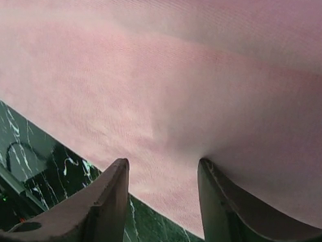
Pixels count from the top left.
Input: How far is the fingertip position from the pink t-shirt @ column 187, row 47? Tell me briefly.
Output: approx 56 mm
